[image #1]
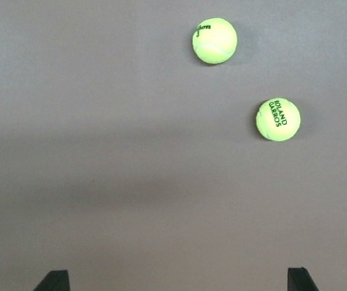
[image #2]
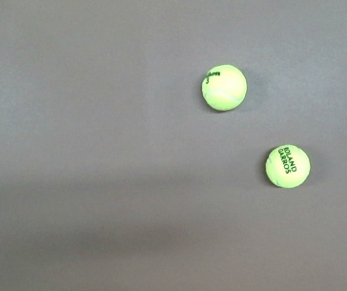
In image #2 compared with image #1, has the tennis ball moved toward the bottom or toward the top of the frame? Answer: Toward the bottom
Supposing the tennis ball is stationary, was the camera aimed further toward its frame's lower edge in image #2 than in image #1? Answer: No
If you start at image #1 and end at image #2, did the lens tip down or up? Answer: Up
